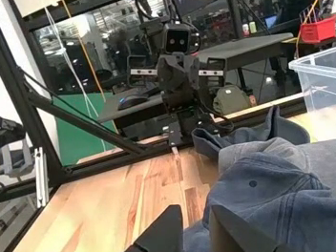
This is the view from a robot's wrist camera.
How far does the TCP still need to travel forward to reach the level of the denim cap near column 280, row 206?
around 15.8 cm

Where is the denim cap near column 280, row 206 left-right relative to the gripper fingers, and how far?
right by 9.0 cm

